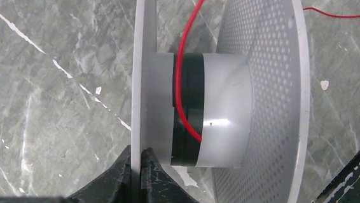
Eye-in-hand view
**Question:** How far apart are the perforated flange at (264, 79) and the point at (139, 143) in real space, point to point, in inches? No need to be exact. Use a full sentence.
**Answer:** Going straight from the perforated flange at (264, 79) to the point at (139, 143) covers 3 in.

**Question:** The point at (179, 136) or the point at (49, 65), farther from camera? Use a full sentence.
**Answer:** Seen from the camera, of the point at (179, 136) and the point at (49, 65) the further one is the point at (49, 65).

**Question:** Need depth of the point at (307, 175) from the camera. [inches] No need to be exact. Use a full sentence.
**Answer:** In camera coordinates, the point at (307, 175) has a depth of 12 in.

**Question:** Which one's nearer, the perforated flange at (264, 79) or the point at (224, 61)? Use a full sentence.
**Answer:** Looking at the perforated flange at (264, 79) and the point at (224, 61), what sits nearer the lens is the perforated flange at (264, 79).

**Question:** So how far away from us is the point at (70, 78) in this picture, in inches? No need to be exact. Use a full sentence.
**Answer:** Measured from the camera, the point at (70, 78) is 12 in away.

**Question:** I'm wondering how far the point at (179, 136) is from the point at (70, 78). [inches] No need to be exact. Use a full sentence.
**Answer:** The point at (70, 78) and the point at (179, 136) sit about 8 in from each other.

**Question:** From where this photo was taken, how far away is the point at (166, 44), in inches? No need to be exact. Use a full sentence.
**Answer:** The point at (166, 44) appears at a camera distance of 12 in.

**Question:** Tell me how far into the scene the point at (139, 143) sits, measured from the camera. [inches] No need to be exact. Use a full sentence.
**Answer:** The distance between the camera and the point at (139, 143) comes out to 4 in.

